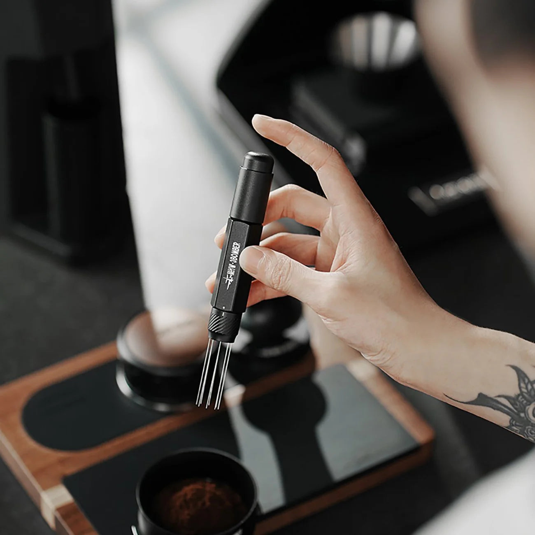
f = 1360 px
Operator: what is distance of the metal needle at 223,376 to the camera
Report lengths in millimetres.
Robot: Maybe 738 millimetres.
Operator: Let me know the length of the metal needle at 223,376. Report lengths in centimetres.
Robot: Maybe 3.7 centimetres.
